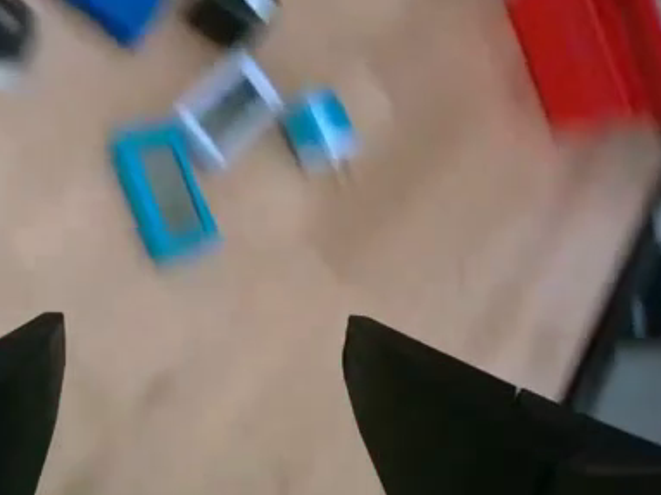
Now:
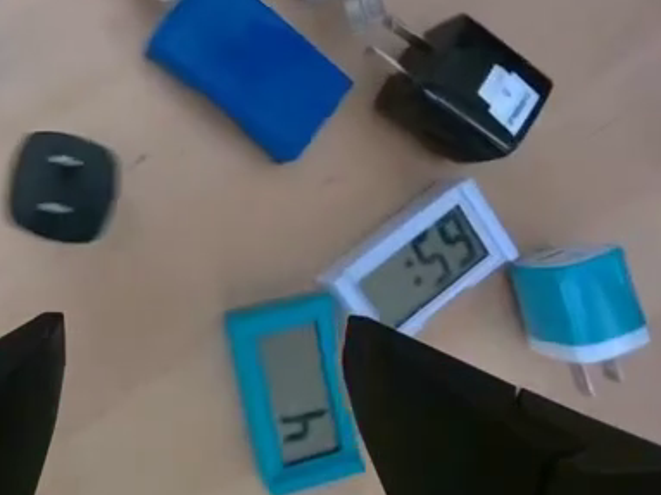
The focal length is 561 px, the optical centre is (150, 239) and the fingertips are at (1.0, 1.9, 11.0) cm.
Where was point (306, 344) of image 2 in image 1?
[170, 161]
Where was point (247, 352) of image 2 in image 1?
[132, 162]
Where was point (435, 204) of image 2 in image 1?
[231, 73]
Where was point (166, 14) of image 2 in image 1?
out of view
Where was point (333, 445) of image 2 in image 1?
[199, 227]
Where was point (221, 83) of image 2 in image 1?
out of view
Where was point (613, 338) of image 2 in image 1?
[344, 148]
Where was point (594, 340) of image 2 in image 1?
[335, 146]
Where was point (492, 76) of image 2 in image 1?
out of view
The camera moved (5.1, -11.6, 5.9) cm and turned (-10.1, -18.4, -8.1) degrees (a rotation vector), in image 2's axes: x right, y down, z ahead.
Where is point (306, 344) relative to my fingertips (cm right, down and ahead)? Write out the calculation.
Same point in image 1: (170, 161)
Lens distortion: small
Corrected for the turn = (170, 161) rotated by (10.1, 18.4, 8.1) degrees = (384, 64)
Parallax in y = 64 - 344 = -280 px
Pixels from centre = 64 - 239 = -175 px
Depth = (focal length * move down - pixels from centre * move ahead) / parallax = (561 * (-11.6) - (-175) * 5.9) / (-280) = (-6507.6 - (-1032.5)) / (-280) = -5475.1 / (-280) = 19.6 cm
Right of the camera = (x - centre x) * depth / focal length = (306 - 150) * 19.6 / 561 = 5.5 cm
Down from the camera = (y - centre y) * depth / focal length = (344 - 239) * 19.6 / 561 = 3.7 cm
From the fingertips = (right, down, depth) - fingertips = (5.5, 3.7, 19.6) - (1.0, 1.9, 11.0) = (4.5, 1.8, 8.6) cm
Is that point where the fingertips would close? no
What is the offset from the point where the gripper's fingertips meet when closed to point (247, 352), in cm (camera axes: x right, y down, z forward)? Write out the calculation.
Same point in image 1: (132, 162)
Lens distortion: small
Corrected for the turn = (132, 162) rotated by (10.1, 18.4, 8.1) degrees = (340, 62)
Parallax in y = 62 - 352 = -290 px
Pixels from centre = 62 - 239 = -177 px
Depth = (focal length * move down - pixels from centre * move ahead) / parallax = (561 * (-11.6) - (-177) * 5.9) / (-290) = (-6507.6 - (-1044.3)) / (-290) = -5463.3 / (-290) = 18.8 cm
Right of the camera = (x - centre x) * depth / focal length = (247 - 150) * 18.8 / 561 = 3.3 cm
Down from the camera = (y - centre y) * depth / focal length = (352 - 239) * 18.8 / 561 = 3.8 cm
From the fingertips = (right, down, depth) - fingertips = (3.3, 3.8, 18.8) - (1.0, 1.9, 11.0) = (2.3, 1.9, 7.8) cm
Is that point where the fingertips would close? no
